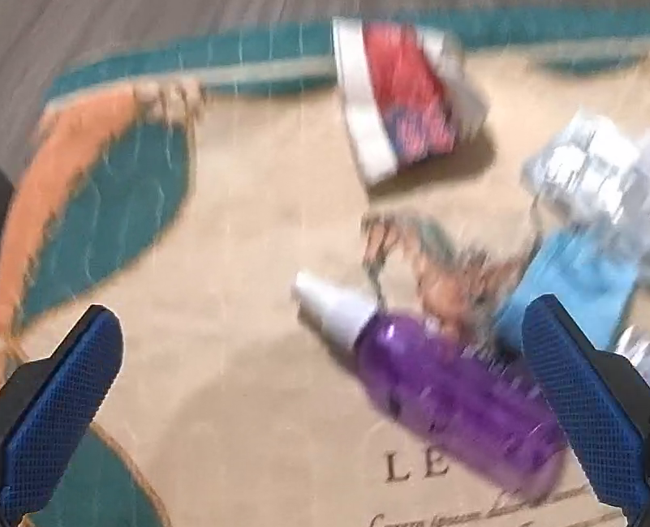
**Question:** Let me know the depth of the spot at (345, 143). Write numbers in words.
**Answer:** twenty-six centimetres

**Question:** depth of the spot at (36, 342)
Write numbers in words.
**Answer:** twenty-two centimetres

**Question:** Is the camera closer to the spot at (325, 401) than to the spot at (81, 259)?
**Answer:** yes

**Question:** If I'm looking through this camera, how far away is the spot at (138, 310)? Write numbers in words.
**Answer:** twenty-three centimetres

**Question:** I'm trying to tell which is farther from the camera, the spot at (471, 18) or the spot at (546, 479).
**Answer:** the spot at (471, 18)

